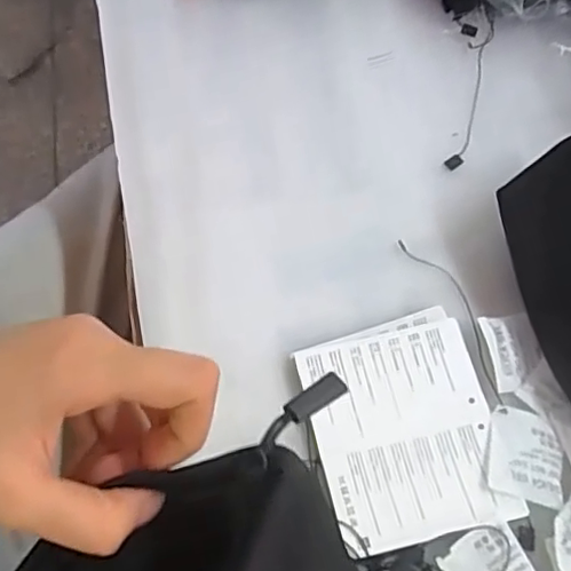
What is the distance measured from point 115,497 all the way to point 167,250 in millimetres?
206

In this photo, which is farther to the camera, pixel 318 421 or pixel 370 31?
pixel 370 31

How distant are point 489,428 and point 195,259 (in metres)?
0.187

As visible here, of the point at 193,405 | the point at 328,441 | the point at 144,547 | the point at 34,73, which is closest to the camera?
the point at 193,405

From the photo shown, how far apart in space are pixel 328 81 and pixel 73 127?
1.007 m

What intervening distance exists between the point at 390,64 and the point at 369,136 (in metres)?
0.058

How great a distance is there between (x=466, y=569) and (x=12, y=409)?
0.231 meters

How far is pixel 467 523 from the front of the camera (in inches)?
13.33

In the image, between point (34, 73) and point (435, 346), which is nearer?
point (435, 346)

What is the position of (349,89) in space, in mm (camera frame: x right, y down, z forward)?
(42, -131, 433)

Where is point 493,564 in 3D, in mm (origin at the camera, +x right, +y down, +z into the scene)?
(95, 127, 336)

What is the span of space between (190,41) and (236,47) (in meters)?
0.034

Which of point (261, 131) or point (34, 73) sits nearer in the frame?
point (261, 131)

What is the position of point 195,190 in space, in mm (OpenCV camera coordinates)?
(-60, -63, 427)

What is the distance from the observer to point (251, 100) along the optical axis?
44.5cm

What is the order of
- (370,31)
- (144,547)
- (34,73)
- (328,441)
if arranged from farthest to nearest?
1. (34,73)
2. (370,31)
3. (328,441)
4. (144,547)

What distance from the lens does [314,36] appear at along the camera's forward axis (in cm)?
44.8

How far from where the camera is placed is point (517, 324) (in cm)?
37.9

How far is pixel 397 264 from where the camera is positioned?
393 millimetres

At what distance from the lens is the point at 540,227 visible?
0.370 m

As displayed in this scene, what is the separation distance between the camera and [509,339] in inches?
14.67

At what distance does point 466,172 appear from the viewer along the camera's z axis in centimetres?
41.7

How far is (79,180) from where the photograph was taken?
0.503 m
